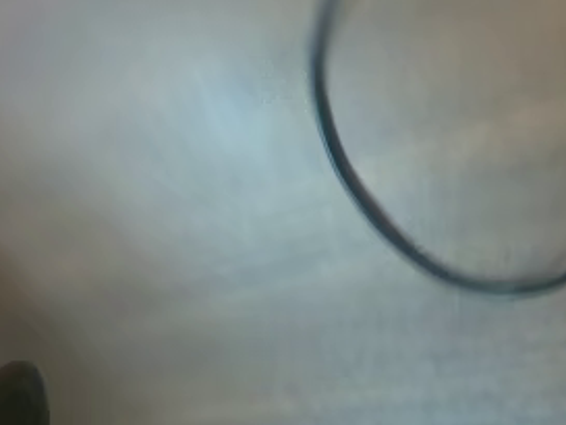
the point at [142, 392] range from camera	30 centimeters
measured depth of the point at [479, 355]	21 centimeters
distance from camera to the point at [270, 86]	23 centimeters
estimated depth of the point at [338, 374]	24 centimeters
